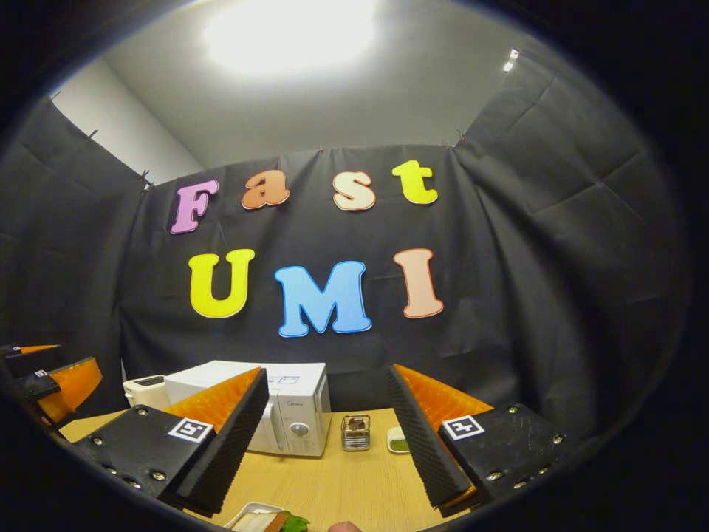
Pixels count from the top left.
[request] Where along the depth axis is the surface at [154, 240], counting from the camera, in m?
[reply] roughly 0.879 m
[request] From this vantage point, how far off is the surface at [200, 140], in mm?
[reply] roughly 1891 mm
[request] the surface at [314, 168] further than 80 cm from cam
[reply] yes
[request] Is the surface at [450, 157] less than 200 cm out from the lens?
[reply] yes
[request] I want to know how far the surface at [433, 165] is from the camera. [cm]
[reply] roughly 107.5 cm
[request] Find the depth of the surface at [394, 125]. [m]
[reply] roughly 2.083 m
